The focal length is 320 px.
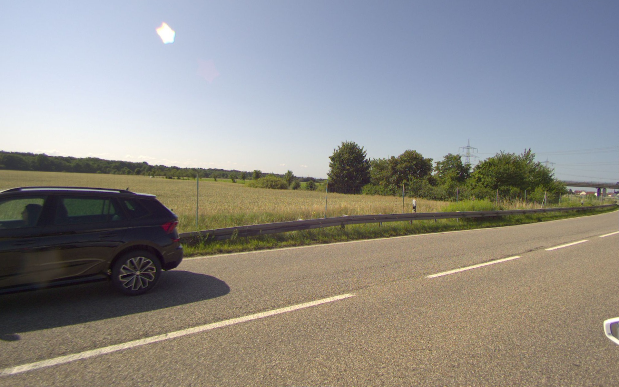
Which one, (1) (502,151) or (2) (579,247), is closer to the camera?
(2) (579,247)

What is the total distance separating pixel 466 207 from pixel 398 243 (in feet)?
29.7

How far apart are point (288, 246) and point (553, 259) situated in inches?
266

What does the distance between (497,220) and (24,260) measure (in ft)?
64.1

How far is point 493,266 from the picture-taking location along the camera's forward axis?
7016mm

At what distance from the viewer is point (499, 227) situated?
15.1 metres

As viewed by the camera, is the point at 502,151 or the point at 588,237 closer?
the point at 588,237

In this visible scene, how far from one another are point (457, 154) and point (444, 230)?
54.7m

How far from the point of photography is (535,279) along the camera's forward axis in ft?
19.6

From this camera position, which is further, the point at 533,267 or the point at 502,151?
the point at 502,151

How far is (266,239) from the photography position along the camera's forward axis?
9.02 meters

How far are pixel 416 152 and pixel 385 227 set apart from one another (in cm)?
4112

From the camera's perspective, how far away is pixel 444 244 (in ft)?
32.2

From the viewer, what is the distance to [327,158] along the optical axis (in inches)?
2430

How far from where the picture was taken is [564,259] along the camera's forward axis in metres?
7.89

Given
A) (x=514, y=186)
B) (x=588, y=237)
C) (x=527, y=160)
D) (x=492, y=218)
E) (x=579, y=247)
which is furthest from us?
(x=527, y=160)

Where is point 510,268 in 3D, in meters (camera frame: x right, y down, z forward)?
(4.29, 1.51, 6.85)

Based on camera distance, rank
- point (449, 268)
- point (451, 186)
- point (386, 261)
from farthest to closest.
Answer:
point (451, 186) > point (386, 261) > point (449, 268)

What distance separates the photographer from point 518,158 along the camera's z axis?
4388 cm

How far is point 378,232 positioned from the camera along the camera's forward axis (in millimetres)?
11616

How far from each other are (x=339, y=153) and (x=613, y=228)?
148 ft

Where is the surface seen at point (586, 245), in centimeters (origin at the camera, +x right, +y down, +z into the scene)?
(865, 152, 1000)

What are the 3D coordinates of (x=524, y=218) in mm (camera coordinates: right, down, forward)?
(13363, 1382, 19982)
